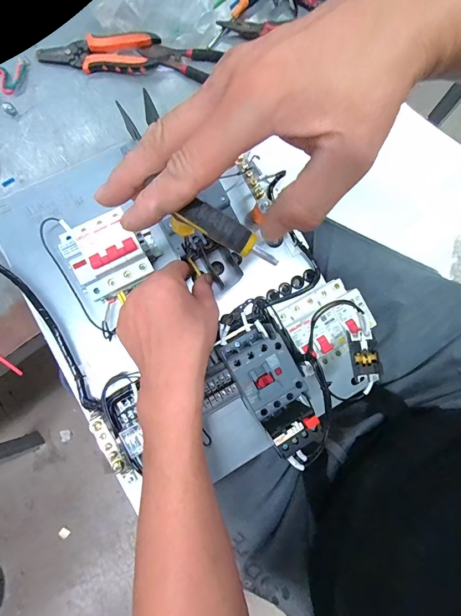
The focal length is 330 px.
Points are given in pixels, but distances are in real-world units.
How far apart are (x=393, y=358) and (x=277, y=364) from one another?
193 millimetres

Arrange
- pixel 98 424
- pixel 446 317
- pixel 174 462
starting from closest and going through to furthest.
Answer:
1. pixel 174 462
2. pixel 98 424
3. pixel 446 317

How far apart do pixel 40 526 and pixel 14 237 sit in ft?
2.90

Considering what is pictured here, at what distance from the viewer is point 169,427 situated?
0.833 feet

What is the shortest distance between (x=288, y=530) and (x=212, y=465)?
0.365 ft

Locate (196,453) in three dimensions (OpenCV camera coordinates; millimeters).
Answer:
(-26, 113, 257)

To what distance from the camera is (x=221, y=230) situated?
0.19 meters

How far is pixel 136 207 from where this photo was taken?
17.8 centimetres

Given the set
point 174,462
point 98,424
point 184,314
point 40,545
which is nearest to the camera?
point 174,462

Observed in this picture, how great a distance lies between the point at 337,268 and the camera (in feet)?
1.45

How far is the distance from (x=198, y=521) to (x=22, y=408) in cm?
87.4

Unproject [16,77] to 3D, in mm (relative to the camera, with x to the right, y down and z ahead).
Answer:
(-296, -318, 458)

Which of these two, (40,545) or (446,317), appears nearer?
(446,317)

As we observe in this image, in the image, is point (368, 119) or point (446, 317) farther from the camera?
point (446, 317)

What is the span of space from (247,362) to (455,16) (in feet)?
0.84

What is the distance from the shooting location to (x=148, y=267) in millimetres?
352

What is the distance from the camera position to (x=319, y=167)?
16.0 centimetres

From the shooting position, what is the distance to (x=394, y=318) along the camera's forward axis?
41.7cm

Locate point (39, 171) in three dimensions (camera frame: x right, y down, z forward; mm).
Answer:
(-250, -177, 432)

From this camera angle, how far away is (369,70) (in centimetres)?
14.8

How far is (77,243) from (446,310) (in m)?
0.43

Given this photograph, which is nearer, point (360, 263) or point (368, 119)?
point (368, 119)

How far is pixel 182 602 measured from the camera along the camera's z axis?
0.22m
